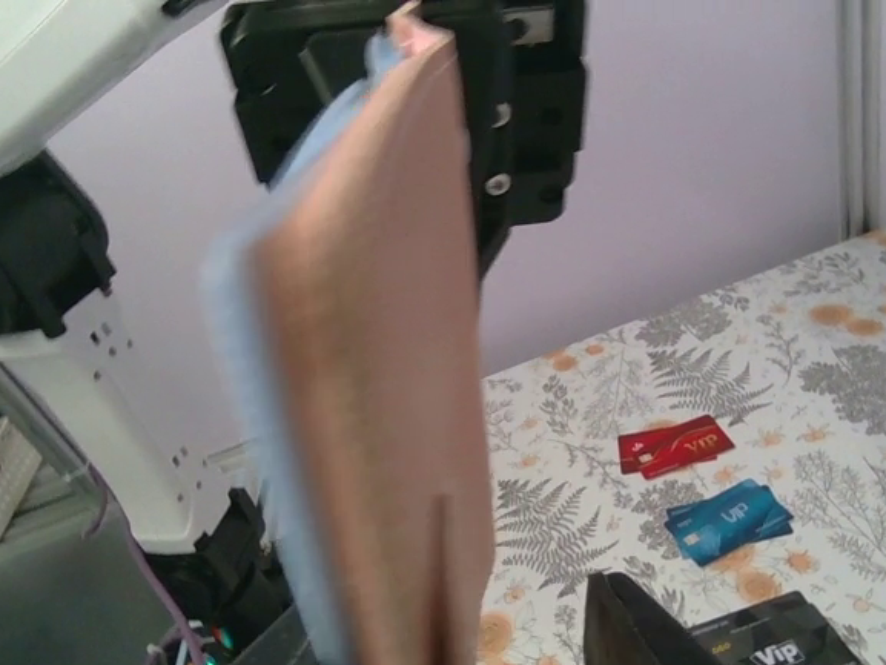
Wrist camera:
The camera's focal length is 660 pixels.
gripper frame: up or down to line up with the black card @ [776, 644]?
down
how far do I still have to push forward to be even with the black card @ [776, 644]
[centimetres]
25.2
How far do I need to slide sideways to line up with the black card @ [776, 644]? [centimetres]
right: 19.6
